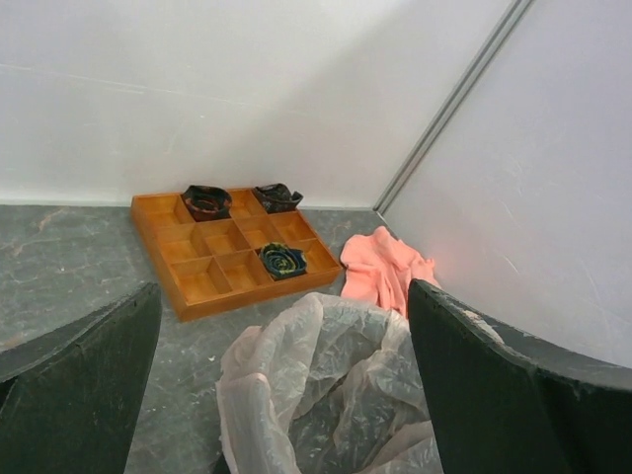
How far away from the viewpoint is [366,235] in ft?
3.53

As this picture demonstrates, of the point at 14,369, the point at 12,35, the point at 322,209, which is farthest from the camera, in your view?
the point at 322,209

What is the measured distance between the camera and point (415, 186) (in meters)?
1.15

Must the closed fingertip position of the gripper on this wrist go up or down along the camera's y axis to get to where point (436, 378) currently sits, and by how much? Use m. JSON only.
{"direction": "down", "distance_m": 0.021}

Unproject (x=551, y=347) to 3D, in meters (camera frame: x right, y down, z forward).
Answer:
(0.049, 0.023, 0.093)

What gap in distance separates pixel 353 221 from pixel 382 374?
2.300 ft

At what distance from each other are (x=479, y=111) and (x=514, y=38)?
159 mm

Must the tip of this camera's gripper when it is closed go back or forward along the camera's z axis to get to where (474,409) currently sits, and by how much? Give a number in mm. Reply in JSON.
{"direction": "back", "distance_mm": 50}

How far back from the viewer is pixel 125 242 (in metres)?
0.74

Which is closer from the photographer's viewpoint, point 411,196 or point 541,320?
point 541,320

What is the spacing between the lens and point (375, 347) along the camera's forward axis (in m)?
0.47

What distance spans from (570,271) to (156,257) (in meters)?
0.78

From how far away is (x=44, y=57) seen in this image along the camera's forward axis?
1.925 ft

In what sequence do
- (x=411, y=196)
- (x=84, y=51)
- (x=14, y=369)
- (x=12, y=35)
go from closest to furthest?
(x=14, y=369)
(x=12, y=35)
(x=84, y=51)
(x=411, y=196)

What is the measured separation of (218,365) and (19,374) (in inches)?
24.16

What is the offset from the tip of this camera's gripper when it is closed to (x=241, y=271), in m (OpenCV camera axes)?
(-0.131, 0.046, 0.656)

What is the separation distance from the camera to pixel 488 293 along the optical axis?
989mm

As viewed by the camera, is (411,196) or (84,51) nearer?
(84,51)

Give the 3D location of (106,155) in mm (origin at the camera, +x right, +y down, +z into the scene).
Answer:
(-375, -146, 736)

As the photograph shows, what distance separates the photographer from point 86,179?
751 mm

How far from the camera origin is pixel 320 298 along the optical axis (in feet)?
1.43

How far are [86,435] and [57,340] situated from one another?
2.2cm

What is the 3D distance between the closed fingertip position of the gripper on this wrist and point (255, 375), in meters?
0.23

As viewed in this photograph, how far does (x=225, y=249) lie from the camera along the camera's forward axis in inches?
32.64

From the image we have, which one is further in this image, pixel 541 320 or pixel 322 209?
pixel 322 209

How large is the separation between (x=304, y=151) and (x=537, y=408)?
2.981 feet

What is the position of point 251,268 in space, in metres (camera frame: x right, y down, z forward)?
(-0.124, 0.059, 0.806)
